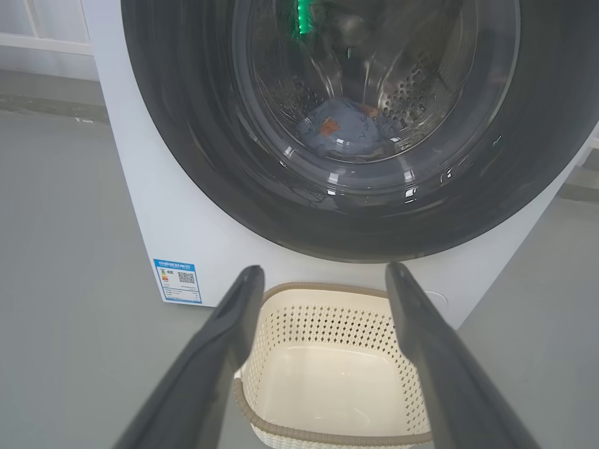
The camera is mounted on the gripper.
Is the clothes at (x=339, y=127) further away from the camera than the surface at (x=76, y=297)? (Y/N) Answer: N
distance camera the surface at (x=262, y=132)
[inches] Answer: 14.6 in
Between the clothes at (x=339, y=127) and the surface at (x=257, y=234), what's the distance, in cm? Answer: 20.0 cm
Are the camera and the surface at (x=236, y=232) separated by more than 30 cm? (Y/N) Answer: Y
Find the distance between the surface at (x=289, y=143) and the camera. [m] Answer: 0.392 m
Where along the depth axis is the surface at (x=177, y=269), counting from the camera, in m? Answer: 0.516 m
